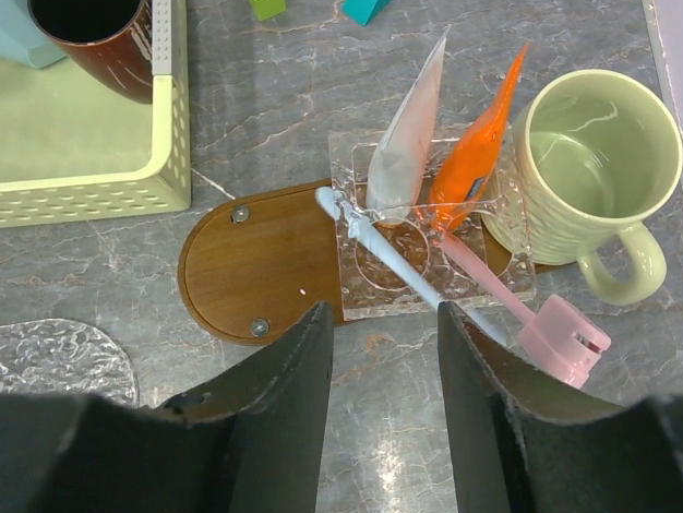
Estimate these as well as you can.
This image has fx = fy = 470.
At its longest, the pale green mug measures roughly 13.7cm.
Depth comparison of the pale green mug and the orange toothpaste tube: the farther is the pale green mug.
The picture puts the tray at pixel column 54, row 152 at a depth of 34.2cm.
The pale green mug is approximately 8.2cm in width.
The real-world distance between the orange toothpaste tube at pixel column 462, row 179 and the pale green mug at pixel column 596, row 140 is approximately 14.4cm.
